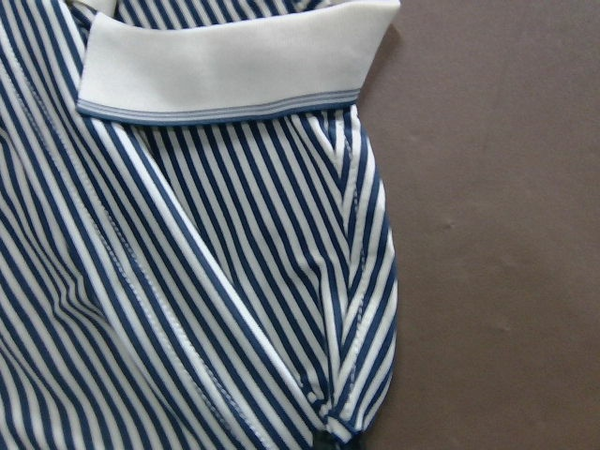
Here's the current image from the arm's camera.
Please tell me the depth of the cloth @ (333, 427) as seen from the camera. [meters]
0.151m
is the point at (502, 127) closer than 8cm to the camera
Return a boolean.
false
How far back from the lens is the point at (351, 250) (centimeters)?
16.4cm
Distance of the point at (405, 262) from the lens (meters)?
0.163m
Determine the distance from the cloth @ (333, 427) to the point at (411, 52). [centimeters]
14.4cm
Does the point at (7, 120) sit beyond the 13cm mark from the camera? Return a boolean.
true
